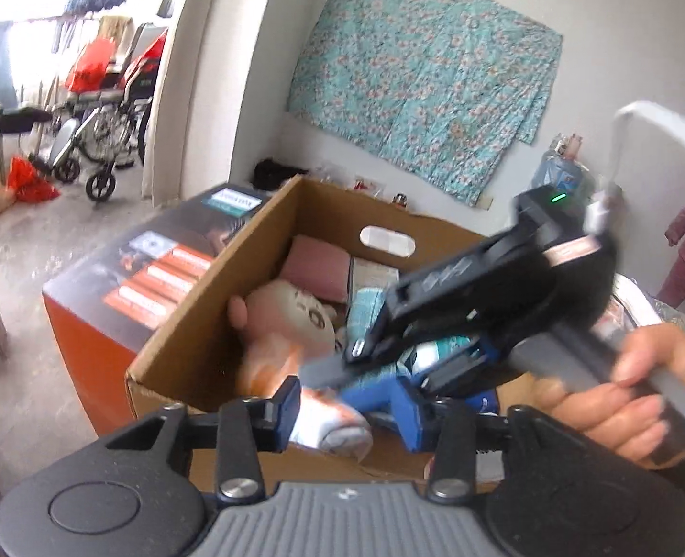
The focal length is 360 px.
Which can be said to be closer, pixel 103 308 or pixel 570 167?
pixel 103 308

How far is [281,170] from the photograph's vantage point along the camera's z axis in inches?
73.94

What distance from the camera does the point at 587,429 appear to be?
119 mm

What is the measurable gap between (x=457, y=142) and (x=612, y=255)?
5.964 ft

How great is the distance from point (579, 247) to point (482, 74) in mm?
1875

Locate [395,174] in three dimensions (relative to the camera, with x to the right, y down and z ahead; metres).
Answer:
(0.286, -0.567, 1.879)

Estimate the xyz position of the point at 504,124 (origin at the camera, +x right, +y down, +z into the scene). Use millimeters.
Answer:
(848, -826, 1619)

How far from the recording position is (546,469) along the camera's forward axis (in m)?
0.057

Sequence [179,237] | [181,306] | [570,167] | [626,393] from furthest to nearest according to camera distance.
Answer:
[570,167] > [179,237] > [181,306] > [626,393]

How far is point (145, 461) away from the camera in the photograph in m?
0.061

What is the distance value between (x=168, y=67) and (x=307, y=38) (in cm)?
78.0

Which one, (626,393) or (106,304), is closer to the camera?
(626,393)

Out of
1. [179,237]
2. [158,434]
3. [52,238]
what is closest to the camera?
[158,434]

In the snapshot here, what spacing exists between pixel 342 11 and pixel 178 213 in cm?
164.6

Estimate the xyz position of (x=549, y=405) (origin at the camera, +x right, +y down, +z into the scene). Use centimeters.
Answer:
(9.5, 5.7, 13.6)

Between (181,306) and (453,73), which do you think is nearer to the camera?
(181,306)

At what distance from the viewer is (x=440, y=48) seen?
1.531 metres

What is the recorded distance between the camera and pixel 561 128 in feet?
5.052

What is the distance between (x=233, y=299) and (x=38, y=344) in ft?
3.012

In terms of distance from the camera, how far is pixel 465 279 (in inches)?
5.11

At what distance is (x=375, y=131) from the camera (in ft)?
5.898

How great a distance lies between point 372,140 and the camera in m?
1.820

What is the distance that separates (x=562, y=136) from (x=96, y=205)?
2415 millimetres
